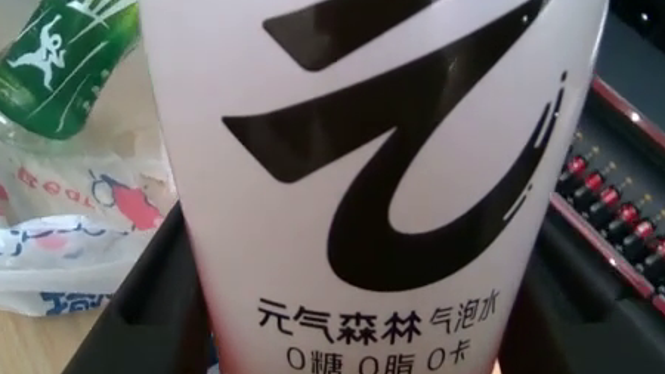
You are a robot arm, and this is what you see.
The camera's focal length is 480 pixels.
range to the green bottle @ column 62, row 42 - 291 mm.
depth reading for the white bottle @ column 380, row 167 - 60 mm.
distance camera to the surface at column 277, row 192 - 63 mm.
straight-line distance the white bottle @ column 380, row 167 to the green bottle @ column 62, row 42 - 302 mm.
the surface at column 596, row 371 distance to camera - 71 mm.
closer to viewer the surface at column 442, row 18 vs the surface at column 483, row 317 - The surface at column 442, row 18.
